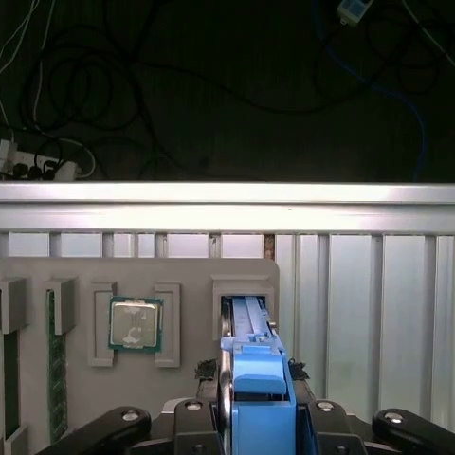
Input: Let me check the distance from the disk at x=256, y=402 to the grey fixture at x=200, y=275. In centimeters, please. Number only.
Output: 15.1
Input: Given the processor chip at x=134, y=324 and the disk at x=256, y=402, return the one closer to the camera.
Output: disk
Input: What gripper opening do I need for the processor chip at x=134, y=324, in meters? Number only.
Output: 0.036
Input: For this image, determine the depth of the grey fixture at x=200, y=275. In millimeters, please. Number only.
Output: 270
